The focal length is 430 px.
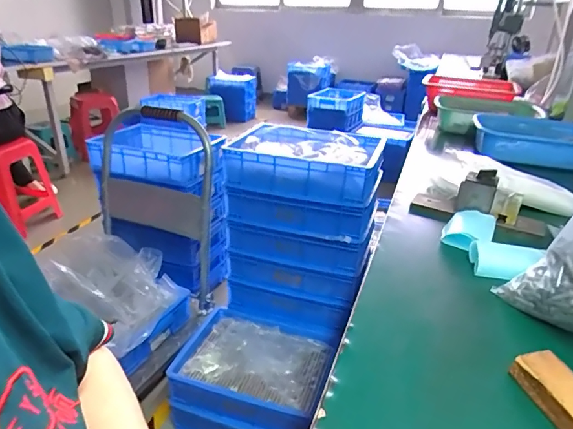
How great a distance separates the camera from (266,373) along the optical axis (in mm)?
1124

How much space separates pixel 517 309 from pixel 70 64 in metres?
2.488

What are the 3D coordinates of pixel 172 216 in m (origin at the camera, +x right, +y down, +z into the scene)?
(-0.356, 0.007, 1.358)

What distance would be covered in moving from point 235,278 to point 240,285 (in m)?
0.029

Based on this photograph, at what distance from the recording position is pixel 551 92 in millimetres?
1355

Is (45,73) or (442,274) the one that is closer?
(442,274)

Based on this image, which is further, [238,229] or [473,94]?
[473,94]

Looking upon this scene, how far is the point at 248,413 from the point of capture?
1.091m

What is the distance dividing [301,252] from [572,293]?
0.792 meters

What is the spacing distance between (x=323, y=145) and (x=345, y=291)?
0.418 meters

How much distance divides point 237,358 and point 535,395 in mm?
886

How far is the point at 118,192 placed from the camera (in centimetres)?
142.1

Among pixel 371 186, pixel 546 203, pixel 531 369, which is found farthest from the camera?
pixel 371 186

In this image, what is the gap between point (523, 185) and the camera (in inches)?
30.05

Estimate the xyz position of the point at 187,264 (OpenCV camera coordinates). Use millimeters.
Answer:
(-353, 179, 1548)

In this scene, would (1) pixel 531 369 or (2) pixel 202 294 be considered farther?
(2) pixel 202 294

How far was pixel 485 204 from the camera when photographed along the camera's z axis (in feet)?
2.345

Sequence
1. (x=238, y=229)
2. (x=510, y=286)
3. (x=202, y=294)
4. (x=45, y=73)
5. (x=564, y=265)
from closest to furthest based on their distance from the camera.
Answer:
(x=564, y=265) → (x=510, y=286) → (x=238, y=229) → (x=202, y=294) → (x=45, y=73)

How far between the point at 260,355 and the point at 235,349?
86 millimetres

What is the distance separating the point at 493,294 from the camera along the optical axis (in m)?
0.547

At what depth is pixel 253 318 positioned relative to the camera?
130.8 centimetres

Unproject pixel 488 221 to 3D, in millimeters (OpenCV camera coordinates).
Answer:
(333, 12, 712)

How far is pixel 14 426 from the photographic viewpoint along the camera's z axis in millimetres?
185
